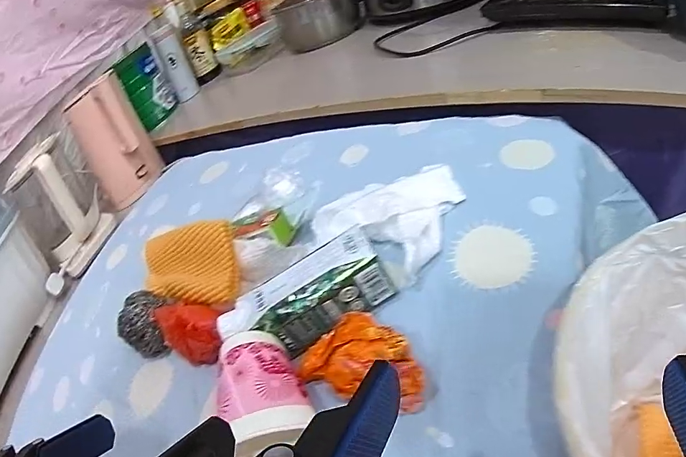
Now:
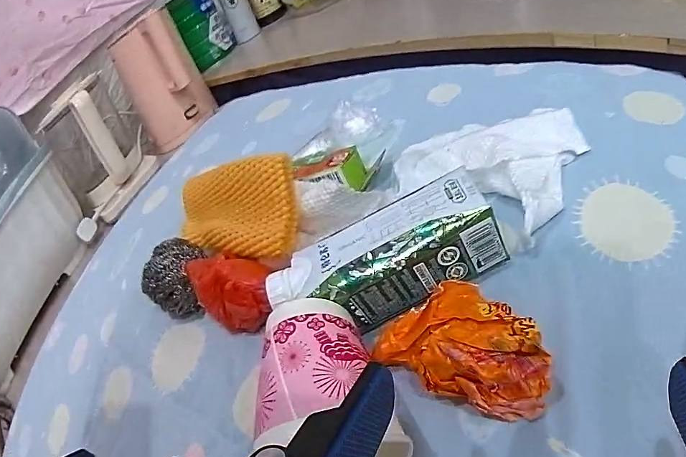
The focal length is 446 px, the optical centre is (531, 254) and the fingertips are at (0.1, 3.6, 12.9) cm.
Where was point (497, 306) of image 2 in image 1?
[383, 329]
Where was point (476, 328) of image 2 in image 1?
[365, 345]
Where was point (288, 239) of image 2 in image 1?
[232, 287]
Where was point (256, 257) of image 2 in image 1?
[209, 303]
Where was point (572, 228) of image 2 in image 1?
[448, 265]
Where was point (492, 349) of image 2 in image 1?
[377, 359]
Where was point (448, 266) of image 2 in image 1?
[349, 301]
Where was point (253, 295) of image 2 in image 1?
[209, 333]
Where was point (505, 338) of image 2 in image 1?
[385, 351]
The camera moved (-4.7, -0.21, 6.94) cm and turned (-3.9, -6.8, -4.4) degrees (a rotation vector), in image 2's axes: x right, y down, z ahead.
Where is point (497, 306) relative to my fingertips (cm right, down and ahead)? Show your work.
Match in image 1: (383, 329)
Lens distortion: too large to triangulate
Depth by eye ≈ 20.7 cm
Right of the camera = (x − centre x) × depth ÷ focal length = (497 − 531) × 20.7 ÷ 446 = -1.6 cm
Down from the camera = (y − centre y) × depth ÷ focal length = (306 − 254) × 20.7 ÷ 446 = 2.4 cm
From the fingertips = (right, down, depth) − fingertips = (-1.6, 2.4, 20.7) − (0.1, 3.6, 12.9) = (-1.7, -1.2, 7.8) cm
Would closing now pinch that exact spot? no
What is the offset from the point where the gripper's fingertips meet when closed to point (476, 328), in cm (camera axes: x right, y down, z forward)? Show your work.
Match in image 1: (365, 345)
Lens distortion: too large to triangulate
Depth by eye ≈ 19.1 cm
Right of the camera = (x − centre x) × depth ÷ focal length = (476 − 531) × 19.1 ÷ 446 = -2.4 cm
Down from the camera = (y − centre y) × depth ÷ focal length = (328 − 254) × 19.1 ÷ 446 = 3.2 cm
From the fingertips = (right, down, depth) − fingertips = (-2.4, 3.2, 19.1) − (0.1, 3.6, 12.9) = (-2.5, -0.4, 6.2) cm
Would closing now pinch that exact spot? no
